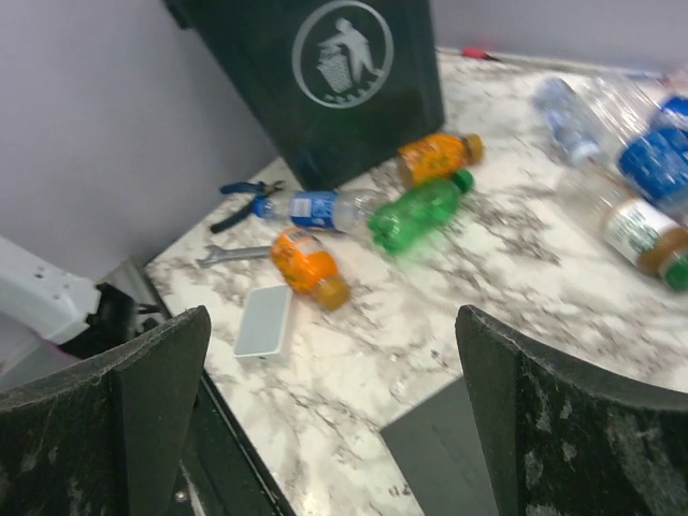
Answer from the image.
Query: If I nudge the green bottle at [428, 204] away from the orange bottle at [306, 266], which way does it travel in the photo, right or left?
Result: Right
Query: Tap the orange bottle at [306, 266] on its right side, camera view. Does the orange bottle at [306, 266] end up farther or closer, relative to the green bottle at [428, 204]?
Result: Farther
